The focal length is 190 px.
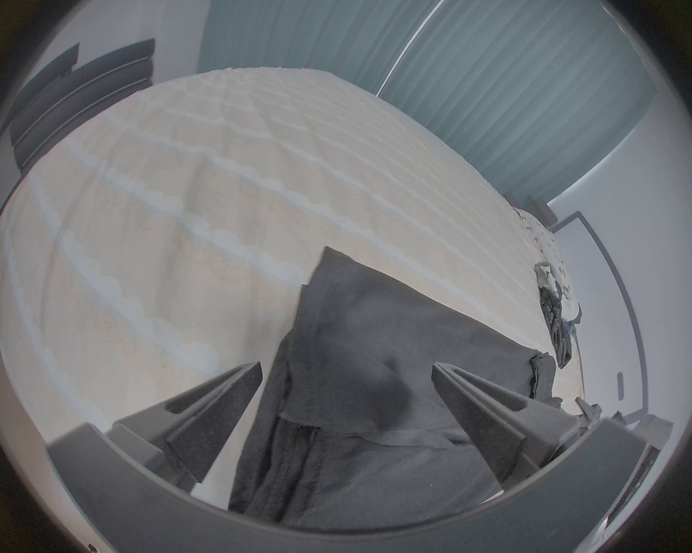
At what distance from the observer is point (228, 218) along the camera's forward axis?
5.29 inches

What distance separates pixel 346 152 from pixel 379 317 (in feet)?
0.83

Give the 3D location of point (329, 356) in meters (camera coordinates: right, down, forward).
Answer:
(-0.010, 0.048, 0.108)

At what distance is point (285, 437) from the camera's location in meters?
0.08

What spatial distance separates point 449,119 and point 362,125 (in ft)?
3.92

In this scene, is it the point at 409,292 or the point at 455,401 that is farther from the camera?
the point at 409,292

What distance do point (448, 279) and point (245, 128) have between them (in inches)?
13.38

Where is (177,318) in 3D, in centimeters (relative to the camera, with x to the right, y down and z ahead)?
(-10.3, 2.6, 9.0)

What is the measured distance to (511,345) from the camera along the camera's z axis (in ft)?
0.71

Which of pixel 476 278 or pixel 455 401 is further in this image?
pixel 476 278

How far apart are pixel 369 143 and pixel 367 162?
0.308 ft

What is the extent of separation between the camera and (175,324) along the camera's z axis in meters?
0.09

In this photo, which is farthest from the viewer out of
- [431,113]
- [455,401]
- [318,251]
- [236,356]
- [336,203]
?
[431,113]

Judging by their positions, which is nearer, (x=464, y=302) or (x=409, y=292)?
(x=409, y=292)

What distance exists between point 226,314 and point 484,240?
1.556 feet

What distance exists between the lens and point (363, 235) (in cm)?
19.0

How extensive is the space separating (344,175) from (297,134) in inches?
4.06

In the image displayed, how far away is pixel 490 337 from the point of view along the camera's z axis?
0.20 metres

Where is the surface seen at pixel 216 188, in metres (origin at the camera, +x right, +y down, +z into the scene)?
(-0.118, -0.080, 0.140)

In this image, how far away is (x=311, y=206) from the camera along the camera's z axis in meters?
0.18

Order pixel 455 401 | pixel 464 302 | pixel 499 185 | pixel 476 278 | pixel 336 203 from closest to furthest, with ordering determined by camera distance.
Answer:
pixel 455 401 < pixel 336 203 < pixel 464 302 < pixel 476 278 < pixel 499 185

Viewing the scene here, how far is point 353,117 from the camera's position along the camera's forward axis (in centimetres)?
37.0

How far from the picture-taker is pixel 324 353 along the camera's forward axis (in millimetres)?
108
